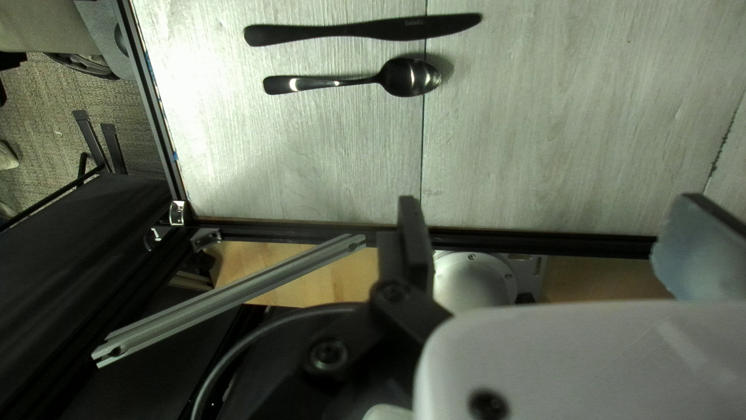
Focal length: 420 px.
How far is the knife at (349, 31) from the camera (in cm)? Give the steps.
Physical span: about 23.7 cm
Endpoints: (244, 37), (475, 25)
Span in the image = sqrt((475 - 244)^2 + (37 - 25)^2) = 231 px
Distance from the camera = focal length * physical span / span in the image = 420 * 23.7 / 231 = 43.1 cm
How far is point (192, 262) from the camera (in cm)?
57.4
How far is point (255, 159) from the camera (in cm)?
51.8
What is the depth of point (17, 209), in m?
1.906
